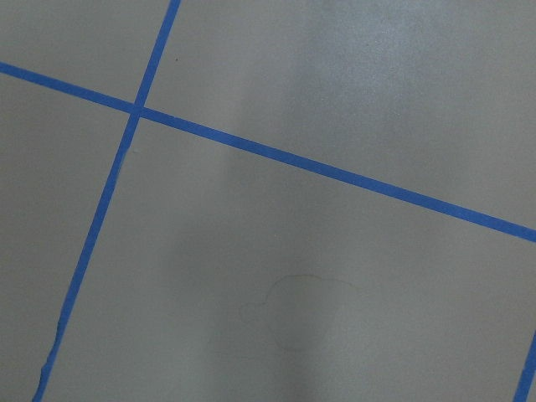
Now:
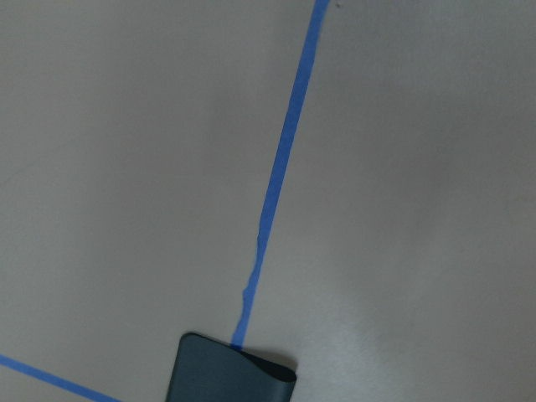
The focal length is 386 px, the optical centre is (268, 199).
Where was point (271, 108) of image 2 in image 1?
[80, 219]
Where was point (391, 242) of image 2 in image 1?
[161, 332]
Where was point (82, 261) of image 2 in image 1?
out of view
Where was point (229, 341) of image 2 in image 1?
out of view
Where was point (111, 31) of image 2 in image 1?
out of view
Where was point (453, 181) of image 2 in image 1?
[207, 287]
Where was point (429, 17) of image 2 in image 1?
[194, 168]
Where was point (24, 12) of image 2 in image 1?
out of view
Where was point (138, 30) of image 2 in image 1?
out of view
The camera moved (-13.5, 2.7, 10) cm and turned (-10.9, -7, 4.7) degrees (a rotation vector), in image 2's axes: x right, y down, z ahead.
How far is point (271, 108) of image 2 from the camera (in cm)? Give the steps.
Same point in image 1: (80, 219)
Lens distortion: small
Without the rotation = (80, 219) rotated by (10.9, 7, -4.7) degrees = (134, 159)
Shift in x = 134 - 271 = -137 px
Pixels from centre = 134 - 268 = -134 px
Depth = (focal length * move right - pixels from centre * move ahead) / shift = (386 * (-13.5) - (-134) * 10) / (-137) = (-5211 - (-1340)) / (-137) = -3871 / (-137) = 28.3 cm
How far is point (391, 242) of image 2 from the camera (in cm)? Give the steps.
Same point in image 1: (161, 332)
Lens distortion: small
Without the rotation = (161, 332) rotated by (10.9, 7, -4.7) degrees = (222, 258)
Shift in x = 222 - 391 = -169 px
Pixels from centre = 222 - 268 = -46 px
Depth = (focal length * move right - pixels from centre * move ahead) / shift = (386 * (-13.5) - (-46) * 10) / (-169) = (-5211 - (-460)) / (-169) = -4751 / (-169) = 28.1 cm
